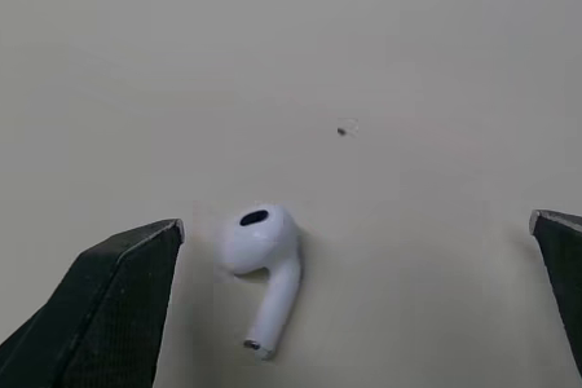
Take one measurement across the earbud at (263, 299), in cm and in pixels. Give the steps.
Actual size: about 3.4 cm
Edge pixels: (256, 207), (268, 358)
Size in pixels = sqrt((268 - 256)^2 + (358 - 207)^2) = 151 px
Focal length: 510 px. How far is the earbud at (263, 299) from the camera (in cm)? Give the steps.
Distance = focal length * actual size / size in pixels = 510 * 3.4 / 151 = 11.5 cm
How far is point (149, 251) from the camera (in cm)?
8.4
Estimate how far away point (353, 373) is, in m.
0.10
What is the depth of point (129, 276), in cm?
7.5
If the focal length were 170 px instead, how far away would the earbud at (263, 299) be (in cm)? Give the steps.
Distance = focal length * actual size / size in pixels = 170 * 3.4 / 151 = 3.8 cm
